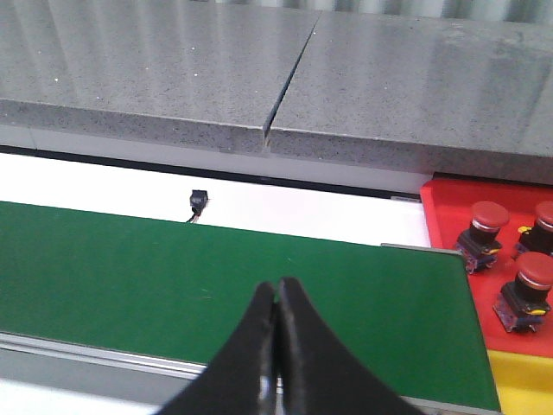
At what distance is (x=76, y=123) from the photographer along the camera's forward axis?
59.9 cm

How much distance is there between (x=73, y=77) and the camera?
65.9cm

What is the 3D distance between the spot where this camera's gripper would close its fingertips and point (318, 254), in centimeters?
28.7

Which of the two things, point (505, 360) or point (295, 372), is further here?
point (505, 360)

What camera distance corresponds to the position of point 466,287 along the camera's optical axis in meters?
0.374

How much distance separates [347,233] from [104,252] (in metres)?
0.281

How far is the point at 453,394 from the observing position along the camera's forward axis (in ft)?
0.972

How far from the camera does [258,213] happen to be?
556 millimetres

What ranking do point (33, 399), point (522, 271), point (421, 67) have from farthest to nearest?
point (421, 67) > point (522, 271) > point (33, 399)

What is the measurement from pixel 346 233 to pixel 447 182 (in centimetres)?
15.0

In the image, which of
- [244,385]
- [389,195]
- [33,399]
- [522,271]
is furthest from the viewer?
[389,195]

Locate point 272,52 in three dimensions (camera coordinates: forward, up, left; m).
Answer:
(0.770, 0.262, 0.002)

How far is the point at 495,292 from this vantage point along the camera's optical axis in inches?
17.80

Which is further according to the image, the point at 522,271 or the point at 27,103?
the point at 27,103

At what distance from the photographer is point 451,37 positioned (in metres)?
0.861

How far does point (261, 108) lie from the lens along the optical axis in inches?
23.08

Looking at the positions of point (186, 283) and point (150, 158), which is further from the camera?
point (150, 158)

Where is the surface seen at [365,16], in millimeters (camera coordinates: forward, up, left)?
(973, 410, -207)

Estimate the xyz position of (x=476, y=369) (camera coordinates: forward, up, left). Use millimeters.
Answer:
(312, -125, -147)

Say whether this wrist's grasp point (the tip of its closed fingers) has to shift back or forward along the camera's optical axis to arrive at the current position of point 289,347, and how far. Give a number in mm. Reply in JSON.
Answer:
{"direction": "back", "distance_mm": 34}

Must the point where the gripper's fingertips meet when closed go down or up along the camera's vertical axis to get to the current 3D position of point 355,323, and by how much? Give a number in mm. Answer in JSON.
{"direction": "down", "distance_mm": 69}

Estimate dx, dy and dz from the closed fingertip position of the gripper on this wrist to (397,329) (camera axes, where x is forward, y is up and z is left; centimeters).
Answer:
(22.1, -7.2, -9.5)

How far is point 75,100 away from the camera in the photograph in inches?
23.46

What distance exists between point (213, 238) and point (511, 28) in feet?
2.827

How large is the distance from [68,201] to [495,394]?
52.5cm

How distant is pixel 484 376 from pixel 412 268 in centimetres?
10.6

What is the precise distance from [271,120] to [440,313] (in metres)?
0.325
